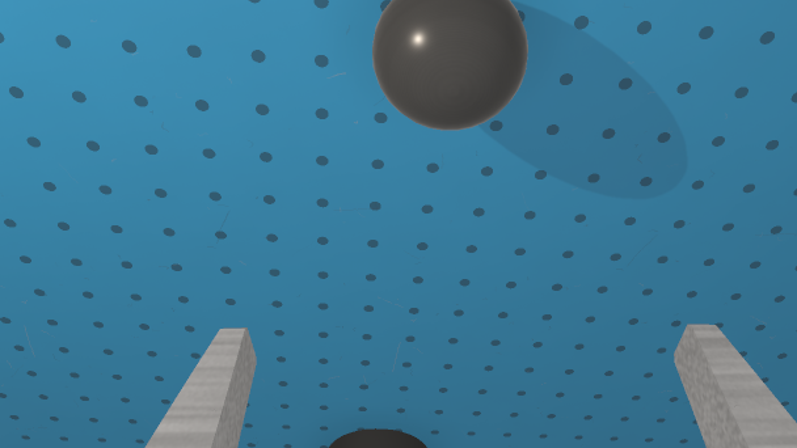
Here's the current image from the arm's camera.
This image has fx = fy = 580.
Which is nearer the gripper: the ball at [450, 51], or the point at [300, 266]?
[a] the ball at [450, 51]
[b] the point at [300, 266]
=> [a] the ball at [450, 51]
